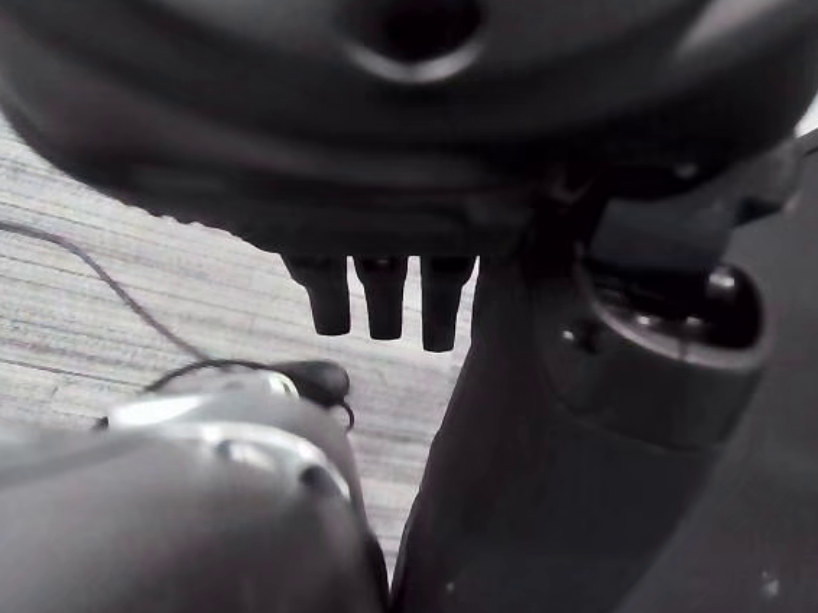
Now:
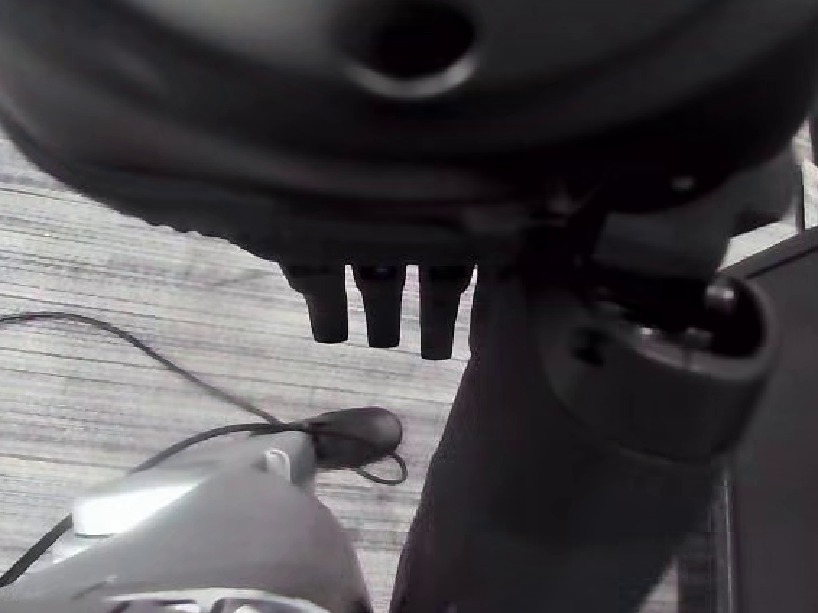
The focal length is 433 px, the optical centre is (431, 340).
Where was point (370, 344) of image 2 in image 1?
on the gripper
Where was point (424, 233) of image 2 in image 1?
on the gripper
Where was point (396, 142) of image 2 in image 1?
on the gripper
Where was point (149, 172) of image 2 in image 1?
on the gripper
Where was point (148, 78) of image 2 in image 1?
on the gripper
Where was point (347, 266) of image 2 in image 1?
on the gripper
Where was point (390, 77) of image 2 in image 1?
on the gripper
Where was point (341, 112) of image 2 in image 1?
on the gripper
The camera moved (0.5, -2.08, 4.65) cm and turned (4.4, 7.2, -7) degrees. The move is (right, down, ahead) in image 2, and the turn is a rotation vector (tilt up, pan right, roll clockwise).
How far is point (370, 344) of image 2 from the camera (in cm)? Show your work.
Same point in image 1: it moves with the camera, so can't triangulate
Depth ≈ 6.5 cm
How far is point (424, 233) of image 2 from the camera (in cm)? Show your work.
Same point in image 1: it moves with the camera, so can't triangulate
Depth ≈ 6.0 cm
